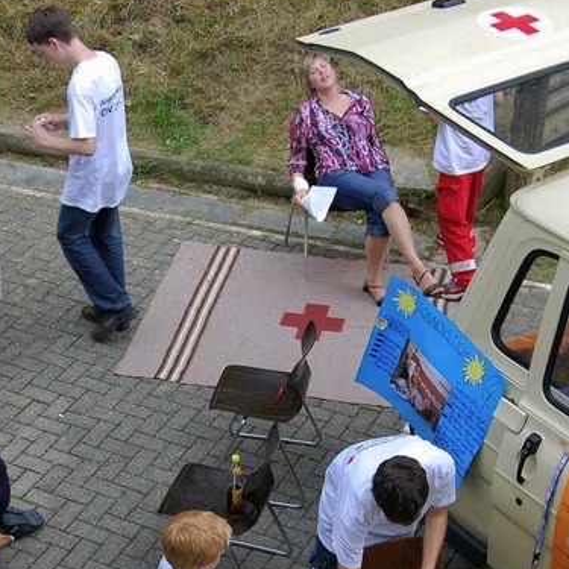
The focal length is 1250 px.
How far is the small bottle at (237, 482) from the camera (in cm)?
573.0
